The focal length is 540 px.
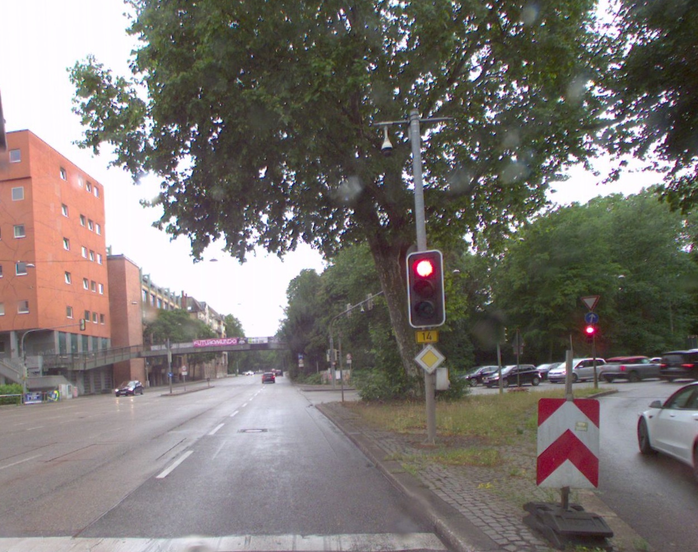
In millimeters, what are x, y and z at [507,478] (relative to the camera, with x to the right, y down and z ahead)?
(1953, 2527, 6978)

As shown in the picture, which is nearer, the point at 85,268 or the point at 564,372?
the point at 564,372

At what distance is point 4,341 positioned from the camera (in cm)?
5441

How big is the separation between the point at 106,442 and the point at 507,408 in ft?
39.1

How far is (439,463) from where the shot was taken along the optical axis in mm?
7833

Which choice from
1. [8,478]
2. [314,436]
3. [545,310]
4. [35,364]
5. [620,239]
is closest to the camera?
[8,478]

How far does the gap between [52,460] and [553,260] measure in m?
58.2

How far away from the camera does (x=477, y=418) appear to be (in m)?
14.0

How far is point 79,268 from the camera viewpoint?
62140 millimetres

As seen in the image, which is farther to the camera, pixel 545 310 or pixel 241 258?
pixel 545 310

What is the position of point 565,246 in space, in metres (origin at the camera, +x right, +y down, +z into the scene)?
(21.04, -2.46, 60.27)

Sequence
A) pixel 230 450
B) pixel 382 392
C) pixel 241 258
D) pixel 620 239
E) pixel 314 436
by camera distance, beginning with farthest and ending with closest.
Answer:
pixel 620 239 > pixel 241 258 > pixel 382 392 > pixel 314 436 > pixel 230 450

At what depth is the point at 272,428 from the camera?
14.4 m

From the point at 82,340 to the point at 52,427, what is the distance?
50246 mm

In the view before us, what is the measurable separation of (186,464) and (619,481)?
6387 millimetres

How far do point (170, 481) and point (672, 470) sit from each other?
751cm

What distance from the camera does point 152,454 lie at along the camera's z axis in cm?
973

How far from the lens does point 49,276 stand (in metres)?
55.0

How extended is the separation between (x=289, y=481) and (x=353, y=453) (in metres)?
2.72

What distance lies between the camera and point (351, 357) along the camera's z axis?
53.6m

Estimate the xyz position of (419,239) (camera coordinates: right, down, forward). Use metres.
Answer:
(1.21, -0.63, 10.79)

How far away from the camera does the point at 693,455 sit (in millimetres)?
8164

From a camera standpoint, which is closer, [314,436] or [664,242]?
[314,436]
